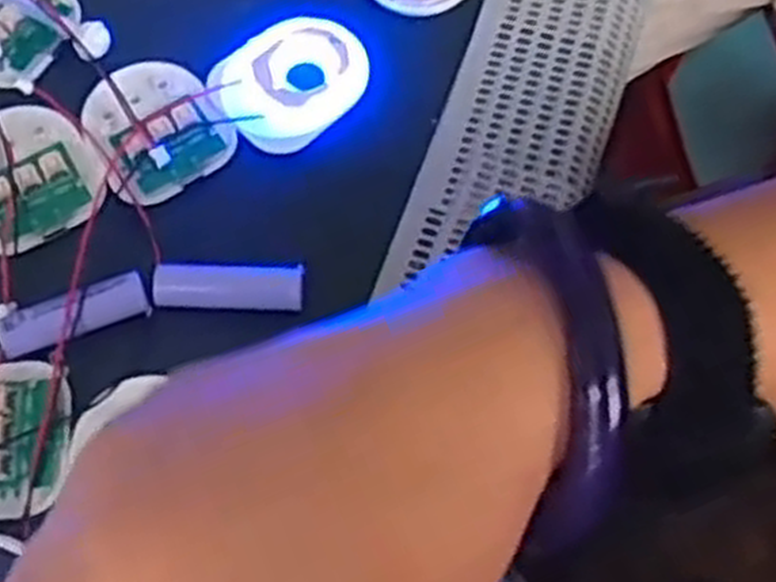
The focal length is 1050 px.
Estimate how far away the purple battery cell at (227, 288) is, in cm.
35.5
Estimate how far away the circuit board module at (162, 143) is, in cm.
38.6
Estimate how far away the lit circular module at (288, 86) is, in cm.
39.4
